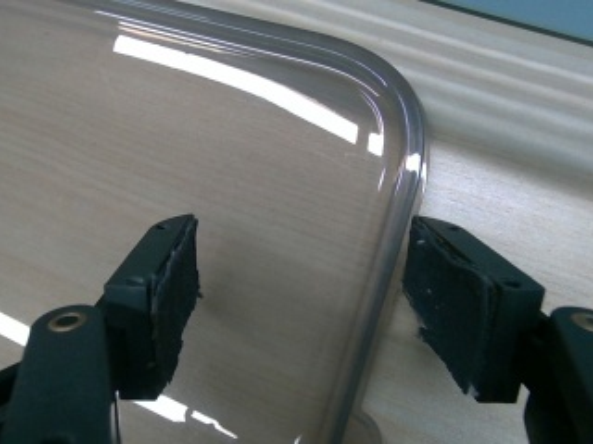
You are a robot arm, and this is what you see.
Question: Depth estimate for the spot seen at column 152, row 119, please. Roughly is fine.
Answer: 13 cm

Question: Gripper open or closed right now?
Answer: open

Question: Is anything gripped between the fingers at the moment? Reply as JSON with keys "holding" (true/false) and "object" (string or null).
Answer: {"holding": false, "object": null}

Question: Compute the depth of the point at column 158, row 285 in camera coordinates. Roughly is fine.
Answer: 7 cm

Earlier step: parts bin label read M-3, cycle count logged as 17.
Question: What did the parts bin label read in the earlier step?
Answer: M-3

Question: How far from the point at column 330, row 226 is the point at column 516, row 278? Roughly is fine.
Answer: 5 cm

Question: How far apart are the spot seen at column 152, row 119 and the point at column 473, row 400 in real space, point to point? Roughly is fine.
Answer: 12 cm

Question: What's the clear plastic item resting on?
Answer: a light wood-grain surface

